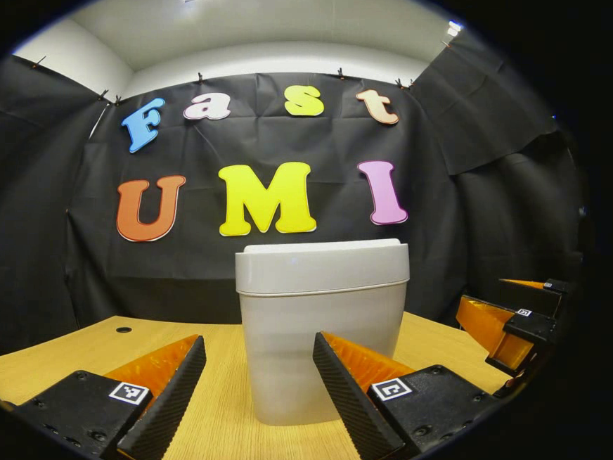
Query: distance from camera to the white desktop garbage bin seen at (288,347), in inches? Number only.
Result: 7.6
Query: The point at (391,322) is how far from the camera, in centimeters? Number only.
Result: 21.4
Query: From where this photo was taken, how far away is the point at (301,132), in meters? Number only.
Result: 0.921
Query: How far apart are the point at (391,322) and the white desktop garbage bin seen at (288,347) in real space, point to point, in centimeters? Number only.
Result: 11.4
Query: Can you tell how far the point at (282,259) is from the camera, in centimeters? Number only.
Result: 19.6
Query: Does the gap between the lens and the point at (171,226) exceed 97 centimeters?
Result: Nope
